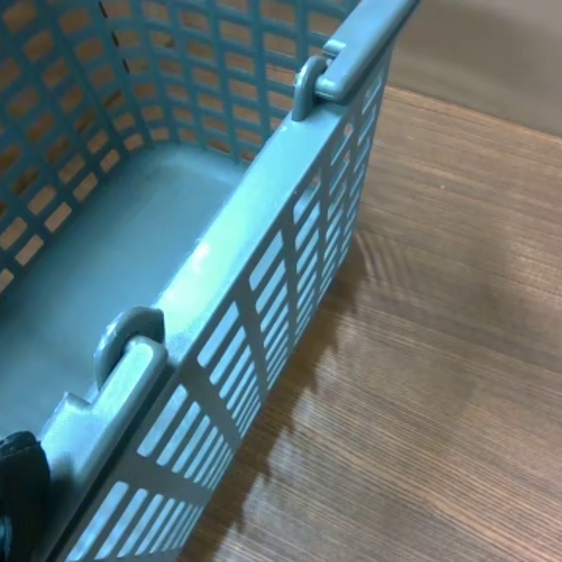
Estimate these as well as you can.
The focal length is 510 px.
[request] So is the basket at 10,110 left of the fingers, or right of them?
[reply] Left
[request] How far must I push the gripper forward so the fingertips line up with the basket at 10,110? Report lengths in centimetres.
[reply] Approximately 30.1 centimetres
